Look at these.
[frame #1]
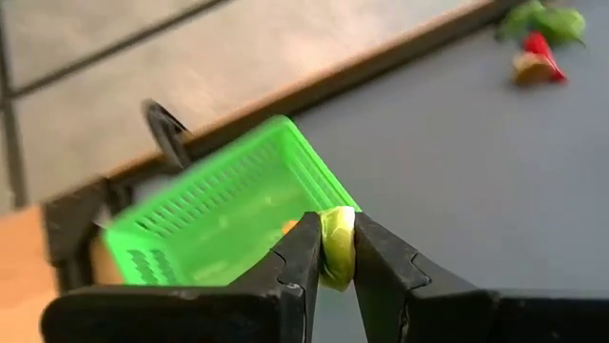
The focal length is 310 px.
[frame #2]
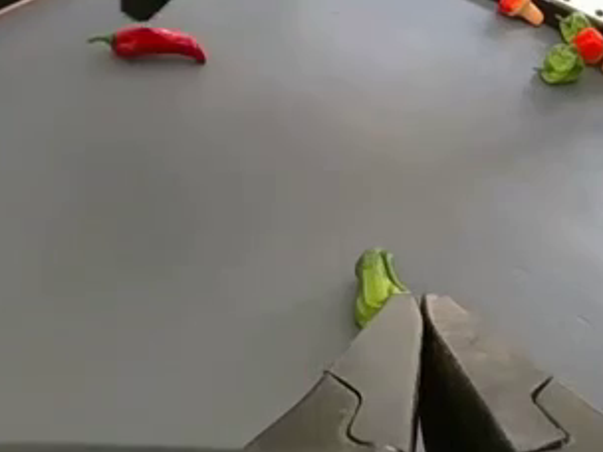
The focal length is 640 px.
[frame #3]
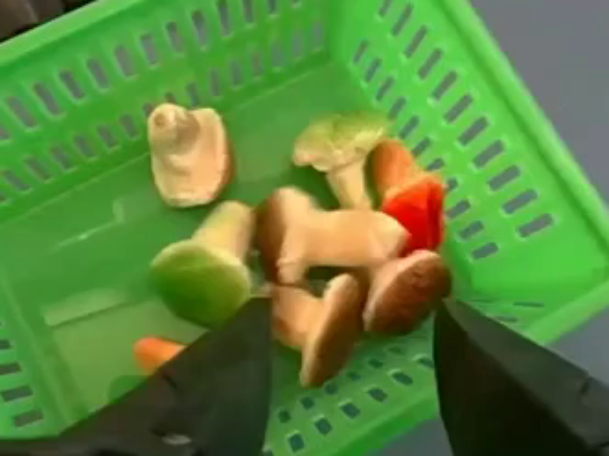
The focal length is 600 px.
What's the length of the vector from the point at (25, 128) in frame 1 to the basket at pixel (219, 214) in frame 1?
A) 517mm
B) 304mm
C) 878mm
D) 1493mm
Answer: D
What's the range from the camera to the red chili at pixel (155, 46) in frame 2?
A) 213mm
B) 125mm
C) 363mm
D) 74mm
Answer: C
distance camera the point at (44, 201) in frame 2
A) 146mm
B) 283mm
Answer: B
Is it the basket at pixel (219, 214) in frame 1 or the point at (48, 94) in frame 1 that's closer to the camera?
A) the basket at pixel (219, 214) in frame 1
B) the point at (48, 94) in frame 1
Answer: A
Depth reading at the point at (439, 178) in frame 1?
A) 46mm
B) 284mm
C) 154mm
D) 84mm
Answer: B
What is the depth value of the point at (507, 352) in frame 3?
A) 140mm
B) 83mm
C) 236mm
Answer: B
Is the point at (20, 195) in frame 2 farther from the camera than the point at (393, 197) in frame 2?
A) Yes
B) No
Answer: B
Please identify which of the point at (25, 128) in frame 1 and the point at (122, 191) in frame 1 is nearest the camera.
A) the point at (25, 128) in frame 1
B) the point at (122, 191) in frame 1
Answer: B
